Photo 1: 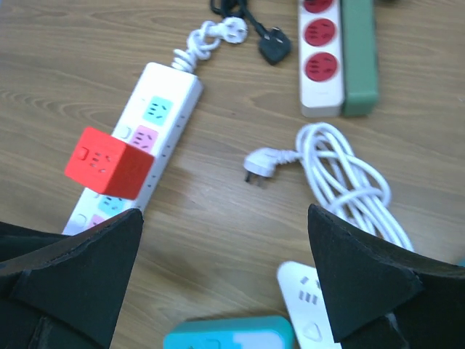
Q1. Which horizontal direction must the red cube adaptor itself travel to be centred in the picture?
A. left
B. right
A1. B

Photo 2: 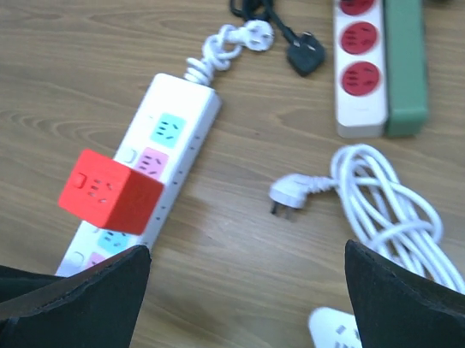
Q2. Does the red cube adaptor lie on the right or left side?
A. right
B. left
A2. B

